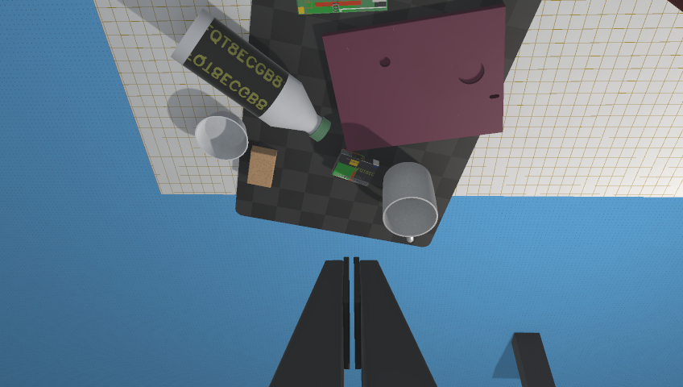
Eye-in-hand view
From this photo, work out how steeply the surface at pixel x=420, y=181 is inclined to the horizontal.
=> roughly 89 deg
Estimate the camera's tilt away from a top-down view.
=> roughly 40 deg
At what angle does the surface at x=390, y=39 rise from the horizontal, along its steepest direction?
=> roughly 0 deg
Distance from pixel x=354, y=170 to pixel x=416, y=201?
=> roughly 11 centimetres
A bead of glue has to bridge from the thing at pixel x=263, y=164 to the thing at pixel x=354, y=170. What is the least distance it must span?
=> roughly 8 centimetres
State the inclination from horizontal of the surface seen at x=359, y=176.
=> roughly 0 deg
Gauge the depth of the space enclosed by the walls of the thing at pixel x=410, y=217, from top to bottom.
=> roughly 7 centimetres
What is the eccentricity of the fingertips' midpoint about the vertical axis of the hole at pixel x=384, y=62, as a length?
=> roughly 18 centimetres
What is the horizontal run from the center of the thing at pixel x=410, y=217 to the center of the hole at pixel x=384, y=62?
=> roughly 19 centimetres
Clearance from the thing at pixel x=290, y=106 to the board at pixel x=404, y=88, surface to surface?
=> roughly 2 centimetres
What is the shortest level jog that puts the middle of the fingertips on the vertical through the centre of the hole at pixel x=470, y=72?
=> roughly 23 centimetres
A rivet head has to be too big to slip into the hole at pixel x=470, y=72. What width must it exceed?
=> roughly 3 centimetres
